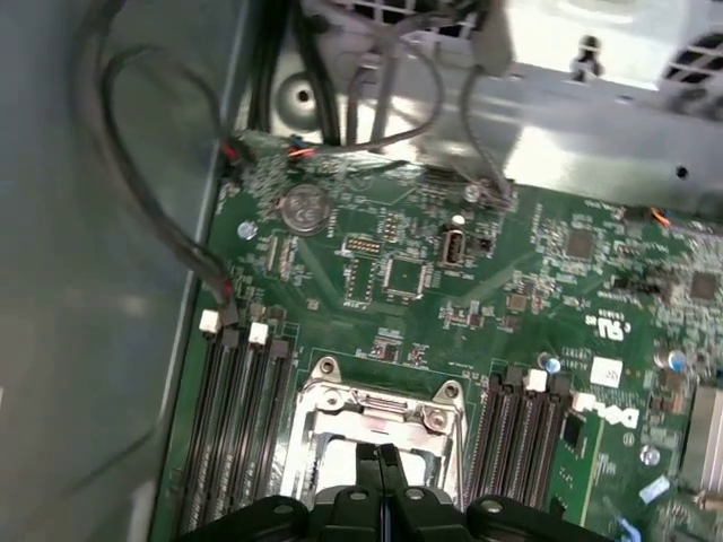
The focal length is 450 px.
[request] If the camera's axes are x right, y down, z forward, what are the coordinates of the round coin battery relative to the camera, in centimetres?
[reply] (-2.5, -3.1, 19.2)
